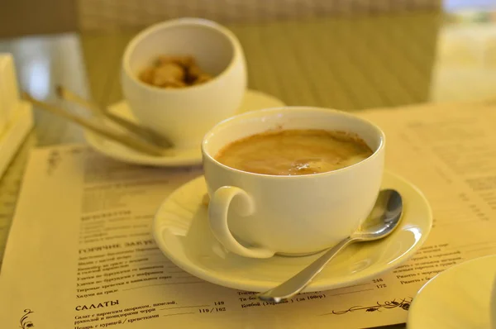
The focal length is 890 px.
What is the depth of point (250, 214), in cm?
46.6
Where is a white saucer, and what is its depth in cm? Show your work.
Position in the image: (269, 272)
Edges: (158, 245), (421, 245)
Size in pixels = 421 - 158 = 263 px
Physical size ≈ 14.2 cm
Depth = focal length · physical size / size in pixels = 890 · 14.2 / 263 = 48.1 cm
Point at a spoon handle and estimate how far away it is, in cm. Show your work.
Position in the image: (302, 276)
Edges: (265, 301), (354, 239)
Size in pixels = √((354 - 265)² + (301 - 239)²) = 108 px
Physical size ≈ 5.4 cm
Depth = focal length · physical size / size in pixels = 890 · 5.4 / 108 = 44.5 cm
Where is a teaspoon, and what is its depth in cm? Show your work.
Position in the image: (364, 234)
Edges: (263, 300), (400, 201)
Size in pixels = √((400 - 263)² + (300 - 201)²) = 169 px
Physical size ≈ 9.4 cm
Depth = focal length · physical size / size in pixels = 890 · 9.4 / 169 = 49.5 cm
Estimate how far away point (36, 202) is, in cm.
58.6
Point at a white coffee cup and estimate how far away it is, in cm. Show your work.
Position in the image: (289, 197)
Edges: (208, 207), (382, 168)
Size in pixels = √((382 - 208)² + (207 - 168)²) = 178 px
Physical size ≈ 9.4 cm
Depth = focal length · physical size / size in pixels = 890 · 9.4 / 178 = 47.0 cm
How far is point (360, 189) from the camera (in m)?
0.470
